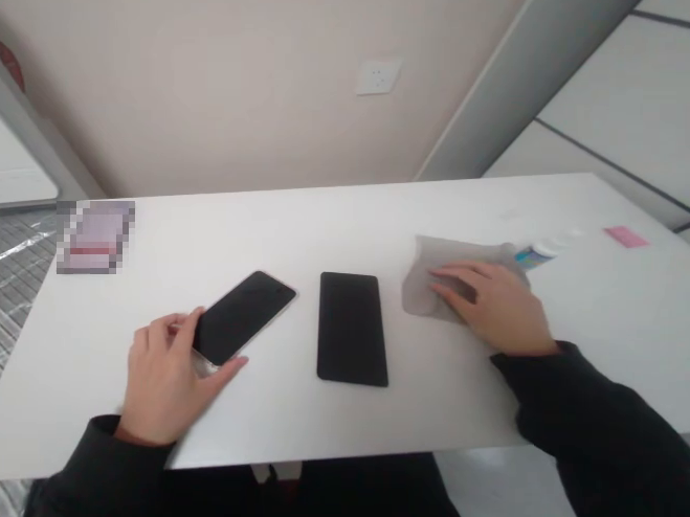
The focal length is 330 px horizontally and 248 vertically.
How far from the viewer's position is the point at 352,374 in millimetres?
393

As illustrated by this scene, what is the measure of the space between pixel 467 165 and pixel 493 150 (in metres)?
0.076

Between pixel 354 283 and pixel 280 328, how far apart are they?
11.9 centimetres

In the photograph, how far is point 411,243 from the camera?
52.3cm

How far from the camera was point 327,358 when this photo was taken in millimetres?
399

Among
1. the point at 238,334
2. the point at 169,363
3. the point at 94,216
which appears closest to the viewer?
the point at 169,363

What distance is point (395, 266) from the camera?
19.26 inches

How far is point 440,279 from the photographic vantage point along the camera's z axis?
0.474 metres

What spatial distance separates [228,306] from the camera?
0.406 meters

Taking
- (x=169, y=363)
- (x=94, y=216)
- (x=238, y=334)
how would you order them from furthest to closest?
(x=94, y=216)
(x=238, y=334)
(x=169, y=363)

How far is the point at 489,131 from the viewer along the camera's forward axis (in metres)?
0.851

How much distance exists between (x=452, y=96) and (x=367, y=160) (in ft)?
0.911

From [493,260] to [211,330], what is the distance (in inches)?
15.30

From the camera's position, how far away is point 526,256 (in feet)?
1.617

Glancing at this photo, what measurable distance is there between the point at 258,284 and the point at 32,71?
0.706m

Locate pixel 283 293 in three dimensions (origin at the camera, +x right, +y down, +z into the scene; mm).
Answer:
(-79, 60, 431)

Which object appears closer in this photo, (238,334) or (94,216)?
(238,334)

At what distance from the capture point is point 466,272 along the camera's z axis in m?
0.460

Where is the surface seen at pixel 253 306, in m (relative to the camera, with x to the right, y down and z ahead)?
(-0.114, 0.079, 0.415)

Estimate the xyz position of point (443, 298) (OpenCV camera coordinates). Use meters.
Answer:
(0.113, 0.062, 0.473)

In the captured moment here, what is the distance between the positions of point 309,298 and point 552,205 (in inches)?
17.38
